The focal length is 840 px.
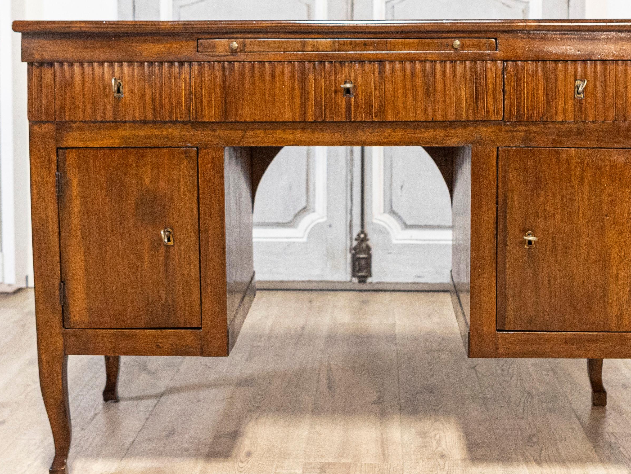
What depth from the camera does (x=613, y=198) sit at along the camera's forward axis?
1.57 meters

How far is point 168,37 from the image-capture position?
1.59 meters

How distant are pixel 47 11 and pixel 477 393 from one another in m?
2.32

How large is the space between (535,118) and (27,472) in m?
1.23

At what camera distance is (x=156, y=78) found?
160cm

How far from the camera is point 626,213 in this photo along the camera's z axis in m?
1.57

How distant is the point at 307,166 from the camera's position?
3413mm

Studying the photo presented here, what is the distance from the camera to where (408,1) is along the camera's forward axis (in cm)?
331

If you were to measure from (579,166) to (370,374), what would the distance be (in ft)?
3.26

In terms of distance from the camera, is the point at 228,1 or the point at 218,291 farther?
the point at 228,1

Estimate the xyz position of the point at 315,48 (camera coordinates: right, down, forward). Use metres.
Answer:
(0.00, -0.35, 1.58)

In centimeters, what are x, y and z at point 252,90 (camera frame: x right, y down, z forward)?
(-12, -28, 159)

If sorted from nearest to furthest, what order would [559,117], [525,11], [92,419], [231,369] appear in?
[559,117] → [92,419] → [231,369] → [525,11]

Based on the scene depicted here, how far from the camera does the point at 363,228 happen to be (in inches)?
135

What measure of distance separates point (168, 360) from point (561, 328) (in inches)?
50.4

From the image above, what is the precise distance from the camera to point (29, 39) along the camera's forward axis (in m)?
1.60

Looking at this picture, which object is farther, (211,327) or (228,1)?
(228,1)

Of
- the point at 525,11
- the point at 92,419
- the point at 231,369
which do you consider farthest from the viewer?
the point at 525,11

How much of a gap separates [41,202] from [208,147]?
0.34 meters

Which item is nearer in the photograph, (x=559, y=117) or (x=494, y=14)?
(x=559, y=117)

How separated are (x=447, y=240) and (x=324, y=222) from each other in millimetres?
501

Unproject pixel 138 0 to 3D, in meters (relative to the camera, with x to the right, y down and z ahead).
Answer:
(-0.70, -0.94, 3.37)

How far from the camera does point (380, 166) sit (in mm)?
3399
